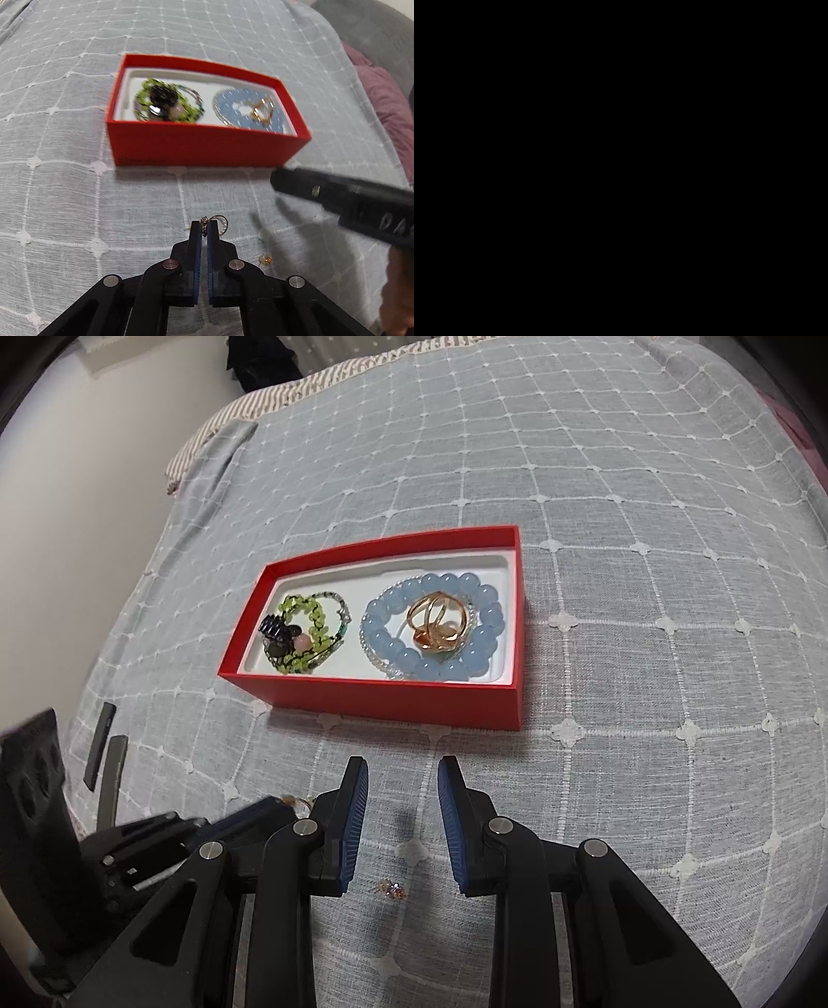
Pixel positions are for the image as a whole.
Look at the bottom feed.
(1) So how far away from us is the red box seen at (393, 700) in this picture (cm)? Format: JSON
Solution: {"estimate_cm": 14.7}
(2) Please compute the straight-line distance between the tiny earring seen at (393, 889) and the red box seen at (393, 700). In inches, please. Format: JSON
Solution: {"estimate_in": 3.8}
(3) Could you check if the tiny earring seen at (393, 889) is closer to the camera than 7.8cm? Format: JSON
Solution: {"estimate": false}
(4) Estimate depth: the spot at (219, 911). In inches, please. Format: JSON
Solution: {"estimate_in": 1.9}
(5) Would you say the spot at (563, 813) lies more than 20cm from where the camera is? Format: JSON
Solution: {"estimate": false}
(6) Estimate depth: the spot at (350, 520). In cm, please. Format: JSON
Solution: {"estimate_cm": 30.3}
